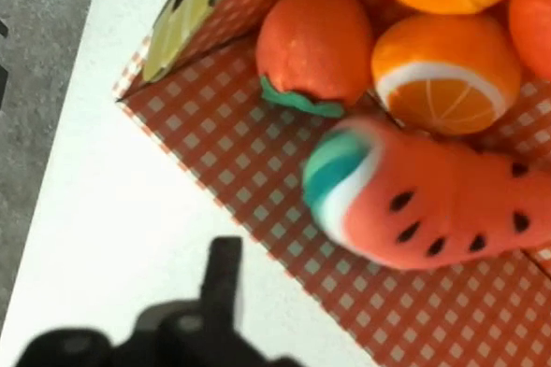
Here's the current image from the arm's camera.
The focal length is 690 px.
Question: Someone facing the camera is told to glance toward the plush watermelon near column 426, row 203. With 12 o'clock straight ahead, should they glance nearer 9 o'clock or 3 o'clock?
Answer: 9 o'clock

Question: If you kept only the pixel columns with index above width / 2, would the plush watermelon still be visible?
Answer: Yes

